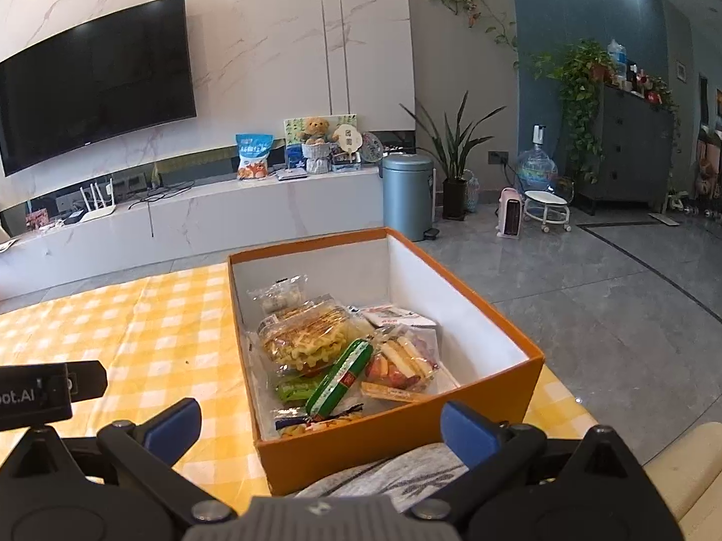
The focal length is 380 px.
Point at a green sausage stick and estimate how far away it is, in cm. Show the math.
Location: (341, 376)
Edges: (311, 417), (370, 341)
Size in the image = √((370 − 311)² + (417 − 341)²) = 96 px
Actual size ≈ 8.5 cm
Distance from the camera = focal length × actual size ÷ size in the image = 380 × 8.5 ÷ 96 = 33.6 cm
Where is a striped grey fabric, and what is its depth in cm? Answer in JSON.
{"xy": [399, 476], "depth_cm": 18.4}
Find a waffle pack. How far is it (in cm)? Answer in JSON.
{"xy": [308, 344], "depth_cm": 34.4}
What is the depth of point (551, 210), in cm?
174.8
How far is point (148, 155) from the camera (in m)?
1.678
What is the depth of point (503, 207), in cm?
164.9
